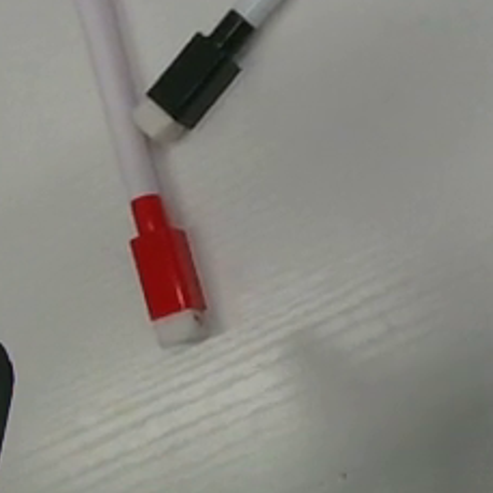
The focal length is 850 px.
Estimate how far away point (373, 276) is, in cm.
22.2
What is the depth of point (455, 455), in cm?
21.2
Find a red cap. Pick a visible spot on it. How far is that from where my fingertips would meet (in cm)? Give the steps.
Where the fingertips would meet: at (251, 359), depth ≈ 14.9 cm
Red cap: at (171, 280), depth ≈ 22.7 cm
Forward = object depth − fingertip depth = 22.7 − 14.9 = 7.8 cm
Right of the fingertips ≈ -2.4 cm
Down from the fingertips ≈ -1.1 cm
Straight-line distance = √(forward² + right² + down²) = √(7.8² + (-2.4)² + (-1.1)²) = 8.2 cm
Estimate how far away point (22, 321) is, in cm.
25.2
